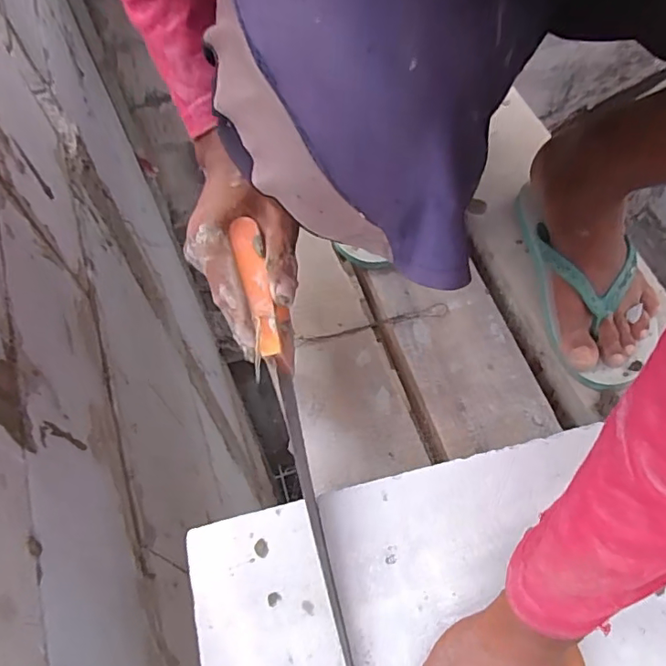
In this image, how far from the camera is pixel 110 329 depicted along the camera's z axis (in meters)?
0.790

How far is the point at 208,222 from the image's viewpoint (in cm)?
38.6

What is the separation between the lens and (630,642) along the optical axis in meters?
0.299

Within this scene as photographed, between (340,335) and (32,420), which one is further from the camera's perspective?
(340,335)

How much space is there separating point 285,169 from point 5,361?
12.77 inches

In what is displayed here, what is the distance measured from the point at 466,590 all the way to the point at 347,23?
0.321 metres

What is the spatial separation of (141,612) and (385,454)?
294 millimetres

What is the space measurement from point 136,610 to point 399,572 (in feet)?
0.992

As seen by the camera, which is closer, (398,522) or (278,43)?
(278,43)

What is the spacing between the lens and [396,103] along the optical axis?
8.84 inches

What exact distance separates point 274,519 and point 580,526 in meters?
0.219

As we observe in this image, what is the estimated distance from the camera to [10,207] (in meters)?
0.606

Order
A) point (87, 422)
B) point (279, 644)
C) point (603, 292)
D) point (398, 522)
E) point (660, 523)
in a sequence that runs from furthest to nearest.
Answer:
point (87, 422) > point (603, 292) > point (398, 522) > point (279, 644) > point (660, 523)

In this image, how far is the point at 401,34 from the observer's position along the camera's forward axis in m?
0.217

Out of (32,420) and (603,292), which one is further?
(603,292)

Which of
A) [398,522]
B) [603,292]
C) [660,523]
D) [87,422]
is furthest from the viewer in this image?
[87,422]

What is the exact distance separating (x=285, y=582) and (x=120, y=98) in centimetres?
196.7

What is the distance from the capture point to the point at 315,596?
341 mm

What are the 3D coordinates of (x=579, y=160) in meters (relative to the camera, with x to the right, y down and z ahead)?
(0.233, -0.153, 0.507)

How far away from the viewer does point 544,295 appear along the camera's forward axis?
1.809 feet

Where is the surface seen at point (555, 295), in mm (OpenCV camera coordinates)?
(228, -33, 529)

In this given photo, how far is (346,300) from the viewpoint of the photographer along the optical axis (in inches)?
22.71

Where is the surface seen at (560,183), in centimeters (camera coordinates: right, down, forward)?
(22.5, -13.9, 52.9)
